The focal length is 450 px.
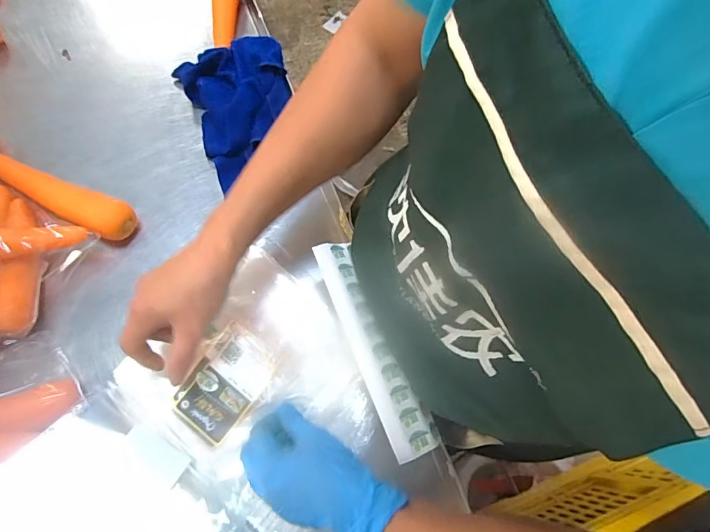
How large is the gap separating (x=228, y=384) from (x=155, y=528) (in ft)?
0.43

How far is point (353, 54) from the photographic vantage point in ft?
1.11

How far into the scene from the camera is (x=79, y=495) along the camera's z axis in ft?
1.18

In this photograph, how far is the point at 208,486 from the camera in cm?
40.6

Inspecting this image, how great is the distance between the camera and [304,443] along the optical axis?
1.225ft

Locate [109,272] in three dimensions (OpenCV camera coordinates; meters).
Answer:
(-0.274, 0.007, 0.473)

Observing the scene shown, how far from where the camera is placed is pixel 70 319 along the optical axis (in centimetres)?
44.6

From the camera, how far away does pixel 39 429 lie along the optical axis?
37.3 centimetres

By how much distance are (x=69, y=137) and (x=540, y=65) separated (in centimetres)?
54.3

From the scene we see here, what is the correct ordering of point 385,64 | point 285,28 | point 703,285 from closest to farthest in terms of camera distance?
point 703,285, point 385,64, point 285,28

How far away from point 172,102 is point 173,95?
12 millimetres

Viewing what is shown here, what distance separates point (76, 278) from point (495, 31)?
463 mm

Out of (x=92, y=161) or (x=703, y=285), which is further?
(x=92, y=161)

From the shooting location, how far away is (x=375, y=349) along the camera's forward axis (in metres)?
0.42

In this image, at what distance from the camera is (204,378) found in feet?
1.42

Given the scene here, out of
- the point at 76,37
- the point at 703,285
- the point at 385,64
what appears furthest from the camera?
the point at 76,37

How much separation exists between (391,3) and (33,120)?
0.47 metres

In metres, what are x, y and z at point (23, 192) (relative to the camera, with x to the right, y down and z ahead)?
(-0.377, -0.084, 0.474)

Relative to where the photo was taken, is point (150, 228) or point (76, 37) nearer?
point (150, 228)

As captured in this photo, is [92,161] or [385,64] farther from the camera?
[92,161]

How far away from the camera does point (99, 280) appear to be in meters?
0.47

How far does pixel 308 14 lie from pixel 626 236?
1753 millimetres

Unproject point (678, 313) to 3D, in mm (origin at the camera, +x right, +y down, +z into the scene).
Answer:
(128, 19, 192)
